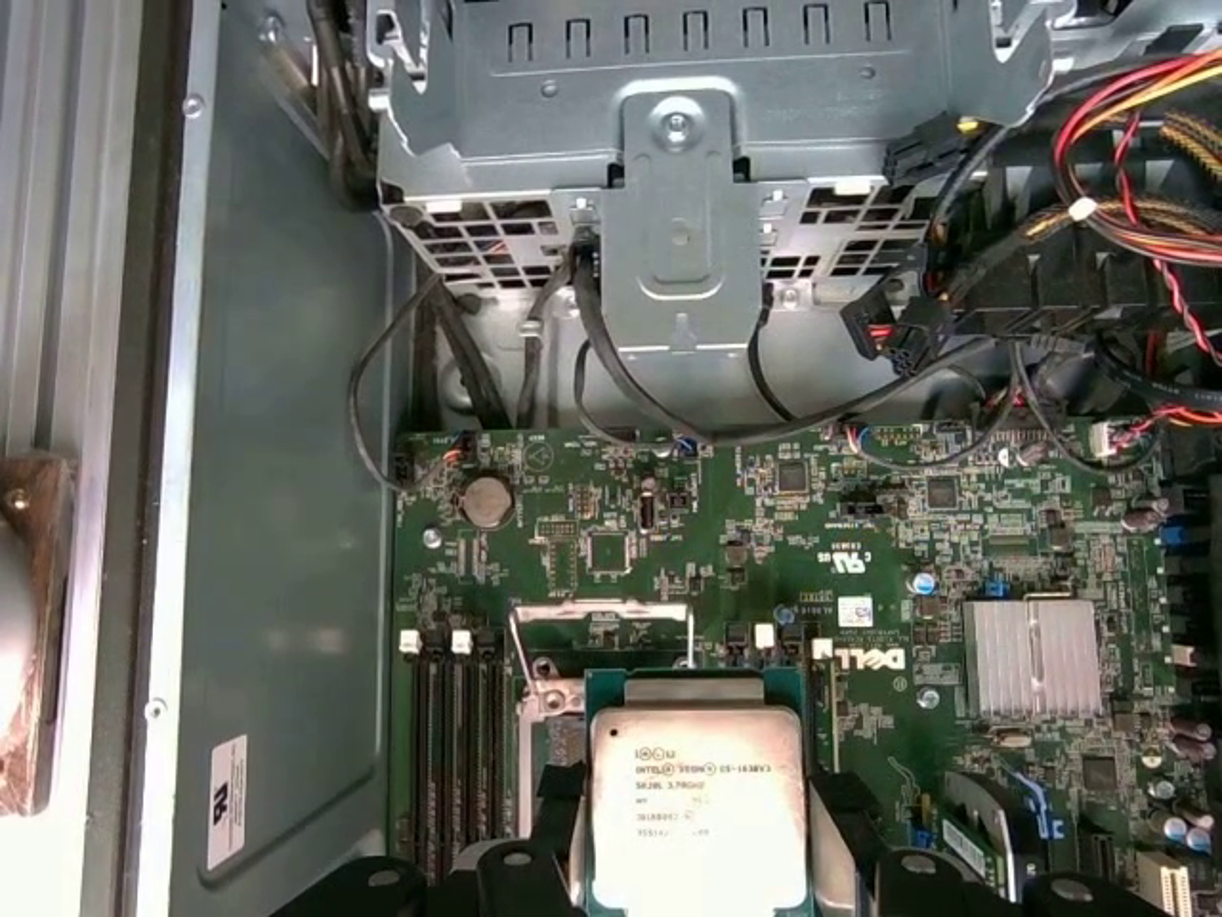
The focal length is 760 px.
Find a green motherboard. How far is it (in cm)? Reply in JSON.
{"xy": [842, 568], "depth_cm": 29.8}
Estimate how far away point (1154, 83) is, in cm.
20.3
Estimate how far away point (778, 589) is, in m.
0.299
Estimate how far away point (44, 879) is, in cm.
32.4
